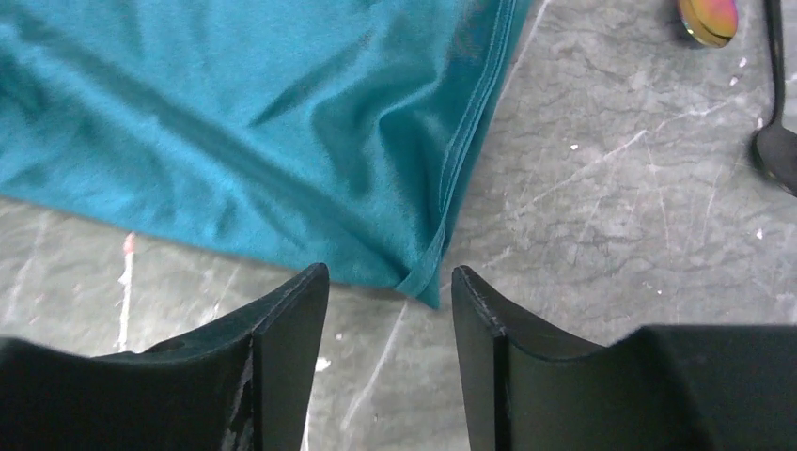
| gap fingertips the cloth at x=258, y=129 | 4in |
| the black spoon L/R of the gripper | Right |
